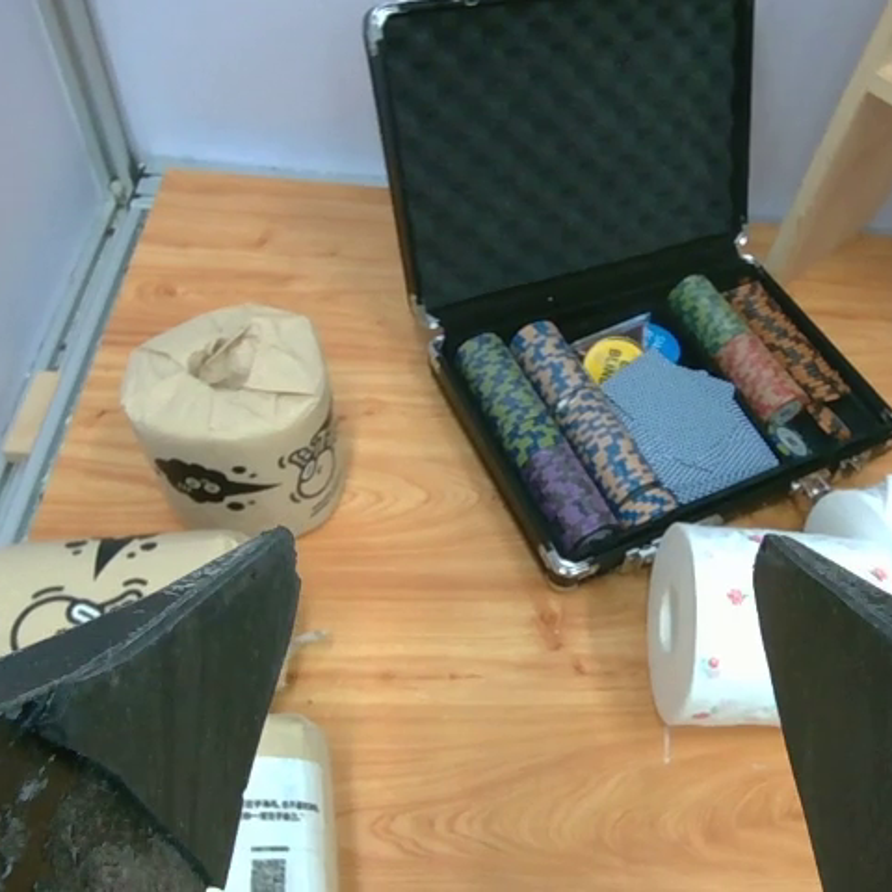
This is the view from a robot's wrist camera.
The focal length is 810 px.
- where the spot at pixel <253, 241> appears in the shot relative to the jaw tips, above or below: Above
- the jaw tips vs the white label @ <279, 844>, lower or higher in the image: Higher
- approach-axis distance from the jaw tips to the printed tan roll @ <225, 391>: 21.5 centimetres
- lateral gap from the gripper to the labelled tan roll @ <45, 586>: Left by 22.2 centimetres
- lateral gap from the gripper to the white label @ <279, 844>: Left by 10.2 centimetres
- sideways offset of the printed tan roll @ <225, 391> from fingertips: Left by 16.4 centimetres
